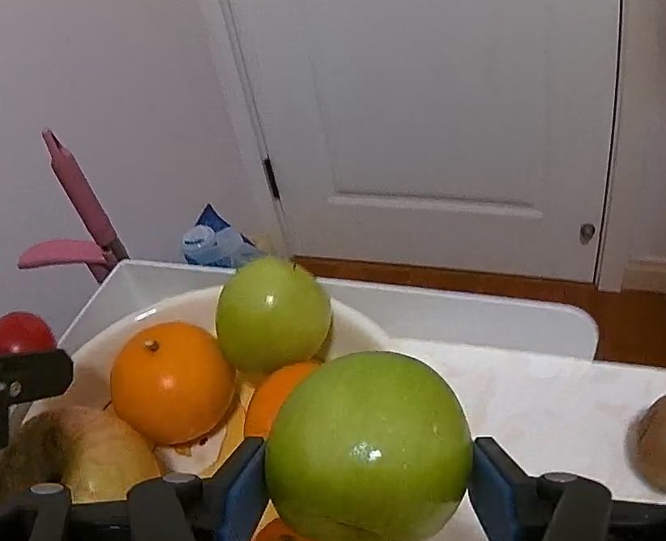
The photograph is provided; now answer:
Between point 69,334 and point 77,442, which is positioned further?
point 69,334

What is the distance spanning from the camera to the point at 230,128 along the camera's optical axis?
4.279ft

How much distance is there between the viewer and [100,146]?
0.93 m

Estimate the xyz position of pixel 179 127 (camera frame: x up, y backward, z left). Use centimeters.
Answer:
(28.1, -113.3, 30.0)

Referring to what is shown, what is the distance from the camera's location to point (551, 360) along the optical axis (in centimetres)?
27.7

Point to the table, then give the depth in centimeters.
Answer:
[560,393], 26.6 centimeters

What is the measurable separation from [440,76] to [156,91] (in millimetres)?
526

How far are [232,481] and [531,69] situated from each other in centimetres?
106.3

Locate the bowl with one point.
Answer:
(357, 328)

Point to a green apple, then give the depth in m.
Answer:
(369, 451), 0.108 m

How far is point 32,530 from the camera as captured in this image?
0.08 m

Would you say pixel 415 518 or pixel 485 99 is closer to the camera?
pixel 415 518

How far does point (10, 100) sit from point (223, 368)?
2.221ft

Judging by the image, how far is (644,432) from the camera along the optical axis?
220mm

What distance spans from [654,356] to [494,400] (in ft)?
3.48

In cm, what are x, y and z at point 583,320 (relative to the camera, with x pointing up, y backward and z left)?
(-2.2, -26.1, -11.5)

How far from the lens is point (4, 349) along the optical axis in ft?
0.63

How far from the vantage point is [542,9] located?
93.0cm

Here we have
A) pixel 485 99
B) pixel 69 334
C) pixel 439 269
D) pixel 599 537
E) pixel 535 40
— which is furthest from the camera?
pixel 439 269

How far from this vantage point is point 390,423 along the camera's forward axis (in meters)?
0.11
